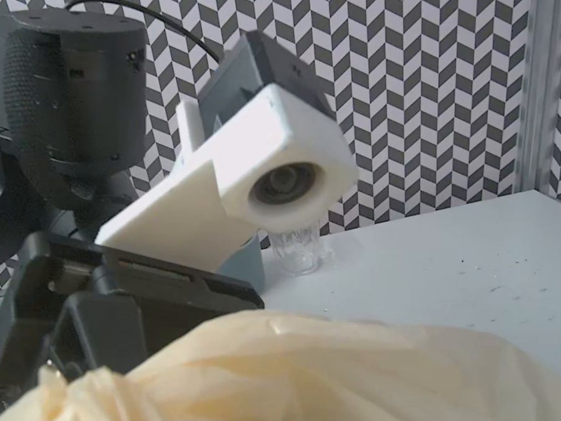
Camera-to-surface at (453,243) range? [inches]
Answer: Approx. 26.2 in
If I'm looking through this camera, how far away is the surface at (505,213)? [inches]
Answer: Approx. 28.0 in
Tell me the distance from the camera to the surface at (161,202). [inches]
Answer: Approx. 5.0 in
